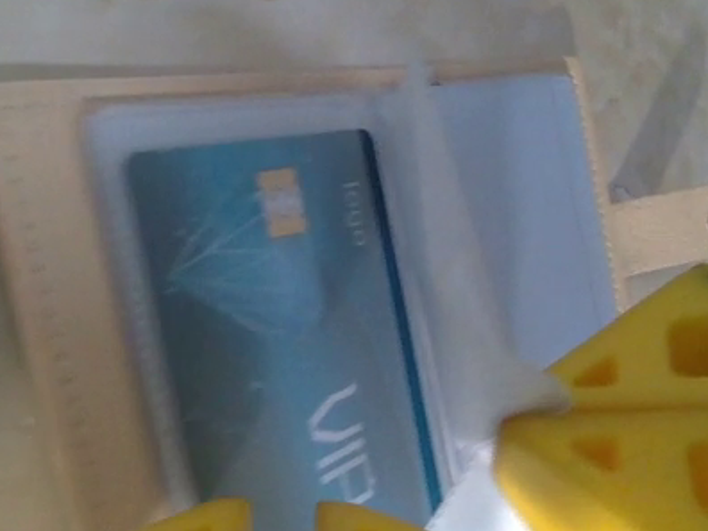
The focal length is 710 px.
Please report the distance between the lens and the blue credit card located at column 272, row 328.
around 11.6 cm
Which of these is closer to the viewer: the point at column 335, row 274 or the tan card holder located at column 31, row 292?
the tan card holder located at column 31, row 292
Find the depth of the point at column 589, row 317.
around 19.3 cm
For the point at column 428, row 219 and the point at column 617, row 99, which is farther from the camera?
the point at column 617, row 99
For this image, is the point at column 124, row 20 less than 8 cm away from the camera? Answer yes or no.
no
Give the 3D distance separating the tan card holder located at column 31, row 292 and the point at column 337, row 129.
around 6.5 cm
Which is further into the scene, the point at column 84, row 422 or the point at column 337, row 129?
the point at column 337, row 129
The point at column 84, row 422 to the blue credit card located at column 272, row 328, how far?
around 3.3 cm
